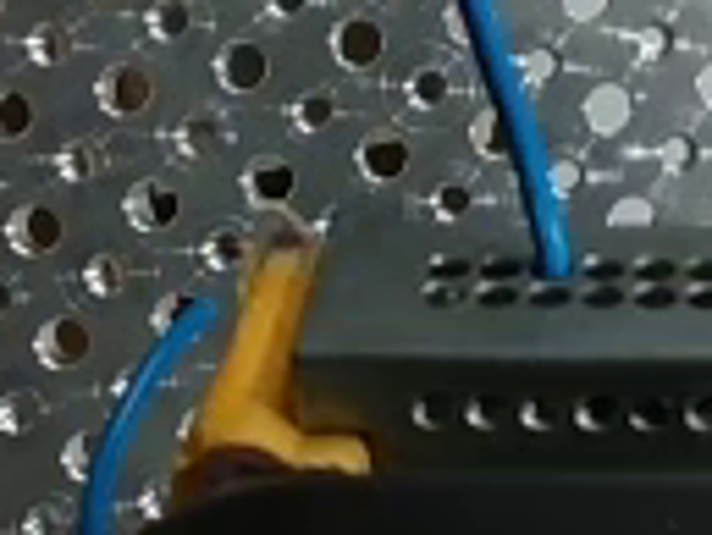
**How far from the camera would you say pixel (510,201) is (centimetres)?**
The distance between the lens and pixel (510,201) is 30.3 centimeters.

**How much distance lies between pixel (510,201) and pixel (703,2), point to point (centimetres)?**
Measured point to point, pixel (510,201) and pixel (703,2) are 5.1 centimeters apart.

**Depth estimate for pixel (344,173), please. Measure in centimetres.**
The camera is separated from pixel (344,173) by 30.4 centimeters.

**Camera distance of pixel (46,421) (centimetres)?**
The depth of pixel (46,421) is 31.4 centimeters.

**Compute the depth of pixel (626,129) in camera coordinates. Measure in centimetres.**
The estimated depth of pixel (626,129) from the camera is 29.9 centimeters.

**How far away from the viewer does pixel (107,30) sit (centimetres)?**
The z-distance from the camera to pixel (107,30) is 30.6 centimeters.

**Say the depth of pixel (554,124). Measure in centimetres.**
In this image, the depth of pixel (554,124) is roughly 30.0 centimeters.

**how far apart pixel (107,30) and pixel (344,173)
Measure in centimetres.**
Measured in 3D, the distance from pixel (107,30) to pixel (344,173) is 4.9 centimeters.

